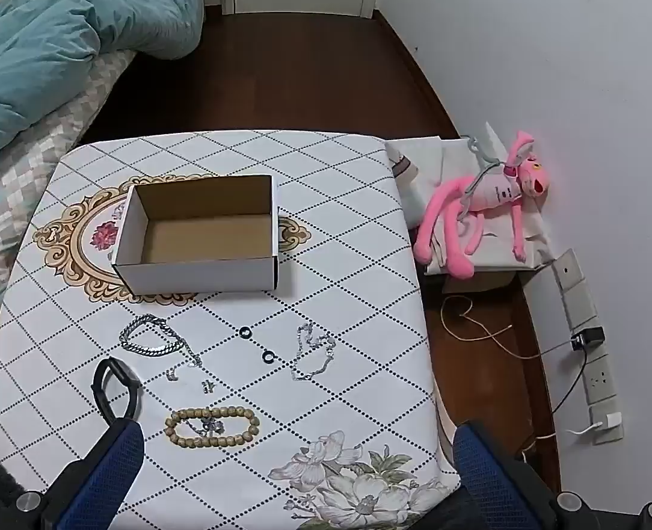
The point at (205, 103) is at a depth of 52.7 inches.
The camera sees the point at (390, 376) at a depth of 15.4 inches.
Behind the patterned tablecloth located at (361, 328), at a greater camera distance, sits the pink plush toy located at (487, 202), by 17.3 inches.
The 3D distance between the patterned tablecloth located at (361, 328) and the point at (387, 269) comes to 3.5 inches.
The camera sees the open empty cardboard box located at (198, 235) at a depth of 18.0 inches.
